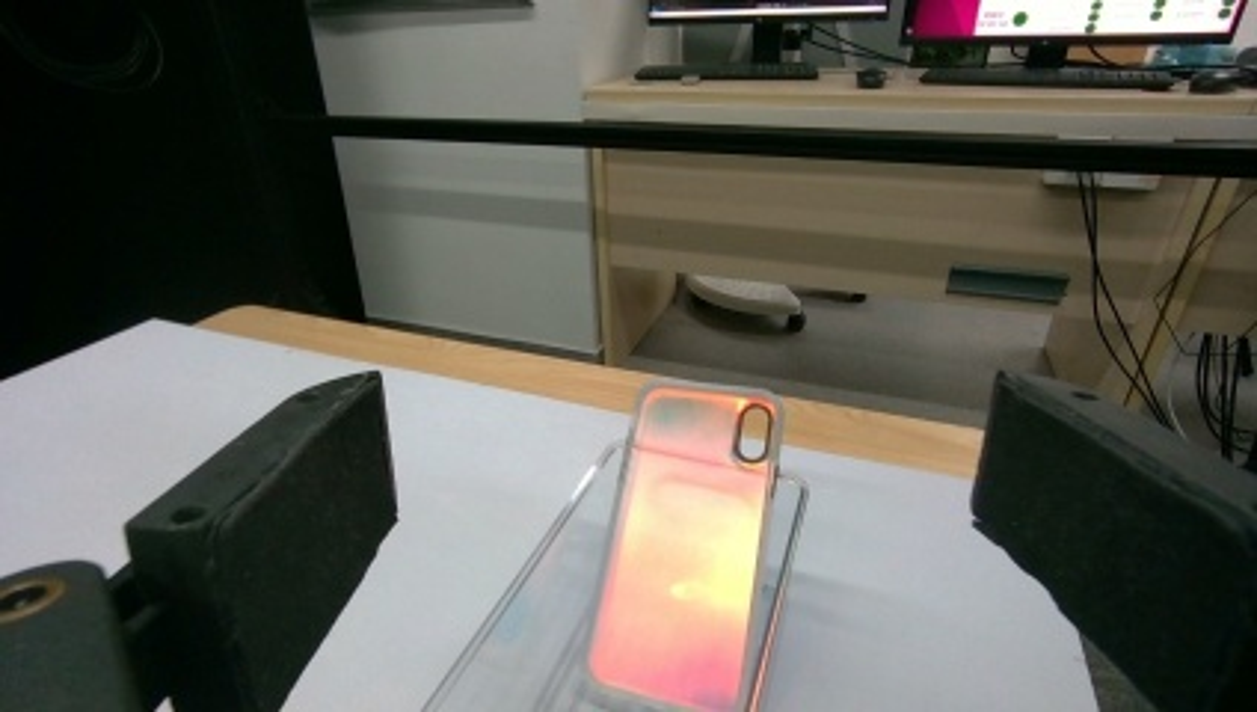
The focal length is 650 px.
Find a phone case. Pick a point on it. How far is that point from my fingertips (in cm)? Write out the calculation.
Where the fingertips would meet: pixel (677, 393), depth ≈ 11.2 cm
Phone case: pixel (668, 642), depth ≈ 25.7 cm
Ahead = object depth - fingertip depth = 25.7 - 11.2 = 14.5 cm
Right of the fingertips ≈ 0.8 cm
Down from the fingertips ≈ 10.8 cm
Straight-line distance = √(ahead² + right² + down²) = √(14.5² + 0.8² + 10.8²) = 18.1 cm
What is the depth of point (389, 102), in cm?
161.9
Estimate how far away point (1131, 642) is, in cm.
7.0
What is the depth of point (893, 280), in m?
1.402
